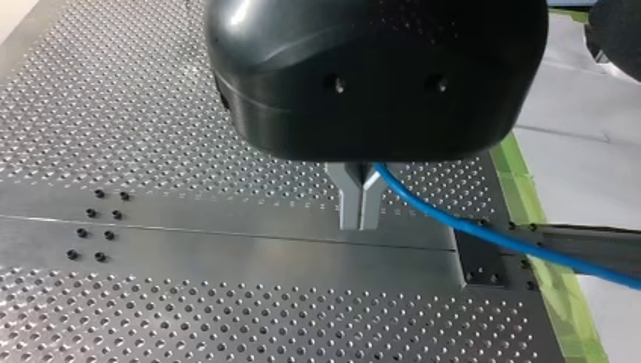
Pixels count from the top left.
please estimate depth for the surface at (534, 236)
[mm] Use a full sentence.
In this image, the depth of the surface at (534, 236) is roughly 601mm.

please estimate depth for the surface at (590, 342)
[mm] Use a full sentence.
In this image, the depth of the surface at (590, 342) is roughly 507mm.

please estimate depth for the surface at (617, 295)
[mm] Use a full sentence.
In this image, the depth of the surface at (617, 295) is roughly 551mm.

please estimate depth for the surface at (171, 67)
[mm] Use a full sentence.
In this image, the depth of the surface at (171, 67) is roughly 758mm.

